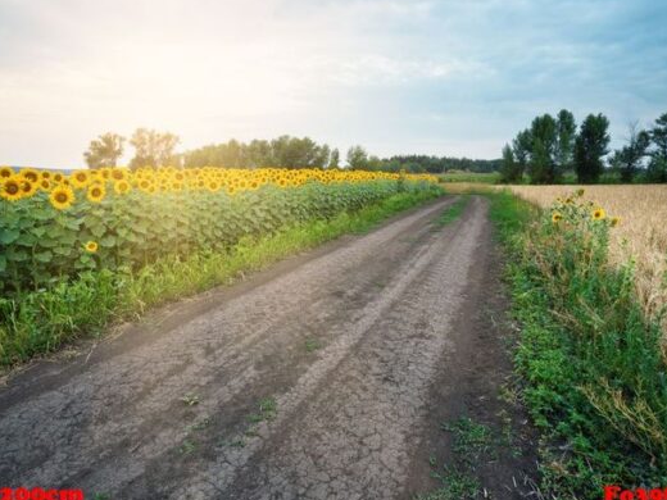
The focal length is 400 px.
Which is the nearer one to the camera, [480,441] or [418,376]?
[480,441]

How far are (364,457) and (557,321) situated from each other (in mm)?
3763

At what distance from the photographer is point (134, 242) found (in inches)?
259

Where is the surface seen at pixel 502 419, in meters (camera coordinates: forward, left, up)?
(3.40, -1.43, -1.45)

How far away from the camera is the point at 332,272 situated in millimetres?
7865

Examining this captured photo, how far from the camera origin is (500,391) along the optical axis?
12.6 feet

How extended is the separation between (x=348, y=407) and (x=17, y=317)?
13.9ft

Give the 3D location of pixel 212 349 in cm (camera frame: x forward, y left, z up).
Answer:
(439, 136, -111)

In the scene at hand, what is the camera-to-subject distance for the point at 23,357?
4018 millimetres

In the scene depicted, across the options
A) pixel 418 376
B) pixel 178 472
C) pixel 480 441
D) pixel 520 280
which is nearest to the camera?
pixel 178 472

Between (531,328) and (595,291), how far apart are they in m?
1.40

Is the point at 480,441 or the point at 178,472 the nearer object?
the point at 178,472

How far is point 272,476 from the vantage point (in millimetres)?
2652

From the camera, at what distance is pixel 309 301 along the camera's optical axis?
20.0ft

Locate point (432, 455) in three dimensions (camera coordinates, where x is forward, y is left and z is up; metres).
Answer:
(2.93, -0.73, -1.52)

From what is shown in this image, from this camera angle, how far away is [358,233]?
41.9 feet

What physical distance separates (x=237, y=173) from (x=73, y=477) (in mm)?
9529

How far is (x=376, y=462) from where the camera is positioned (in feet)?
9.27

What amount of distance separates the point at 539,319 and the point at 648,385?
210 cm

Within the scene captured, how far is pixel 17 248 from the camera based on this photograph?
5.15 m

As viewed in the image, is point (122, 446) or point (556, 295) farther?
point (556, 295)

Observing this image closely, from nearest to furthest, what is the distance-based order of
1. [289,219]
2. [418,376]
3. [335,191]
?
[418,376] < [289,219] < [335,191]

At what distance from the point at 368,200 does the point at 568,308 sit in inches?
611
